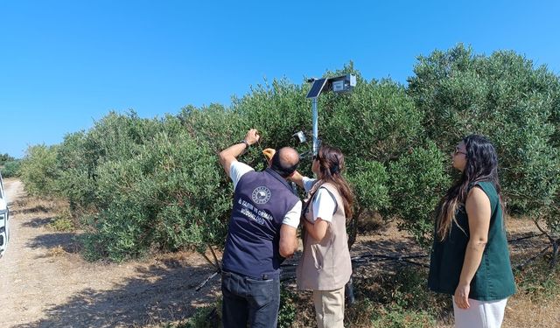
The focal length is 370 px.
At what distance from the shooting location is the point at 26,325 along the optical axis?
6508 mm

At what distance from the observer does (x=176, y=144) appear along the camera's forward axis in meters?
4.34

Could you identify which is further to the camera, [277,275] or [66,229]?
[66,229]

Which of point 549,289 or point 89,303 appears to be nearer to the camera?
point 549,289

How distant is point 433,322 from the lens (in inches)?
179

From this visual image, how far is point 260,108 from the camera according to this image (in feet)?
14.5

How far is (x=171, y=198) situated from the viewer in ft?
13.3

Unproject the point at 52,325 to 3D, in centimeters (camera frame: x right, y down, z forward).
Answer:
(-402, 285, 653)

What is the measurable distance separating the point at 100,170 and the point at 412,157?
17.4ft

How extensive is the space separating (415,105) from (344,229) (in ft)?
8.34

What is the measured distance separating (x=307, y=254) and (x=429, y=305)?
9.45ft

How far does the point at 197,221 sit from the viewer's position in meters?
4.02

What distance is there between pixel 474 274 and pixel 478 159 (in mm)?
775

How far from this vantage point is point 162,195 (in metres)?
4.07

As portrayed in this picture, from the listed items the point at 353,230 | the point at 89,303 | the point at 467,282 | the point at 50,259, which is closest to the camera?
the point at 467,282

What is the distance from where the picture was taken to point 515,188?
4.54 meters

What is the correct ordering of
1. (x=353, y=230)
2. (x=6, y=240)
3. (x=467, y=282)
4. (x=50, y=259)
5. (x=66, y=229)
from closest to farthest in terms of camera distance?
(x=467, y=282) → (x=6, y=240) → (x=353, y=230) → (x=50, y=259) → (x=66, y=229)

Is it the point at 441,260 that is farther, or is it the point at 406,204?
the point at 406,204

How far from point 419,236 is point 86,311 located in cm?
642

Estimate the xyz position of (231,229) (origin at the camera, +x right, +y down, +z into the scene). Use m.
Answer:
(-0.37, 0.50, 2.83)

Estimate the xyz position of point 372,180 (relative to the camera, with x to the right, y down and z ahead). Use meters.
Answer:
(0.95, 0.17, 3.79)

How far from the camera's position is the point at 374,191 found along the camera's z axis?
3721 millimetres

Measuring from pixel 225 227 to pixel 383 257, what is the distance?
2.37 meters
